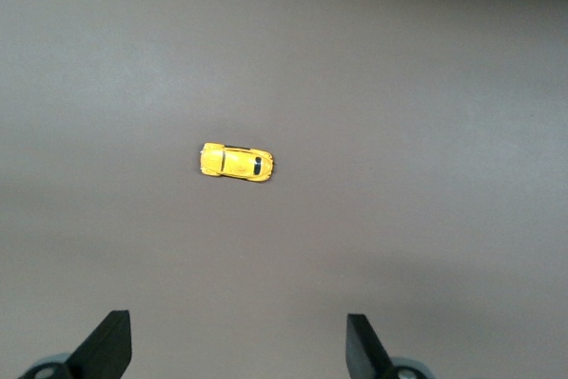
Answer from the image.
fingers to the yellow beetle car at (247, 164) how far 37.7 cm
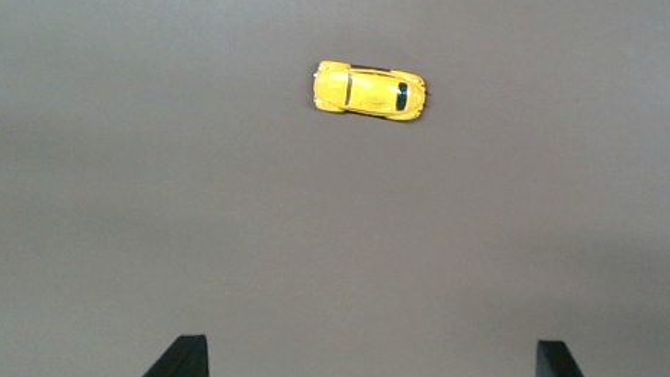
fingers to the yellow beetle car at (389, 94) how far 37.1 cm
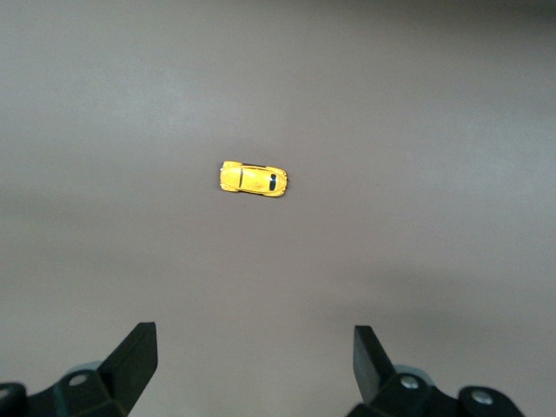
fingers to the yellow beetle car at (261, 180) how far 37.4 cm
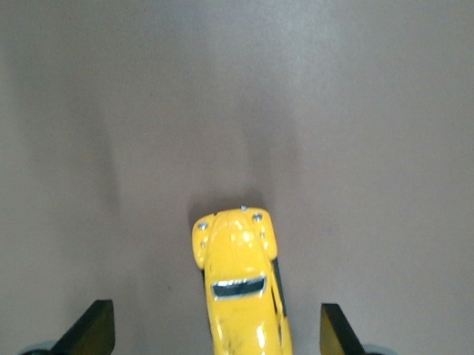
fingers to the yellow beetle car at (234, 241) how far 3.7 cm
